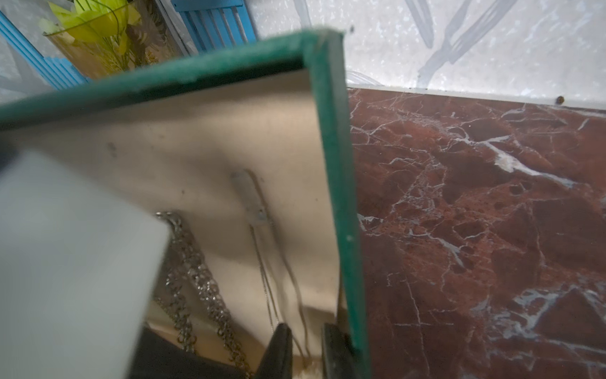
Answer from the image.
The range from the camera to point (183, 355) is 96 mm.
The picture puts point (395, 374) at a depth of 173 mm.
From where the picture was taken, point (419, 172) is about 274 mm away.
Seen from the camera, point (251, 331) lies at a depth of 124 mm.
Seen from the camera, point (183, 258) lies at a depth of 103 mm.
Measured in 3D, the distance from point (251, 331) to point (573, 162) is 332 mm.
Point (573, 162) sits 236 mm from the camera.
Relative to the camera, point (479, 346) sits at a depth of 171 mm.
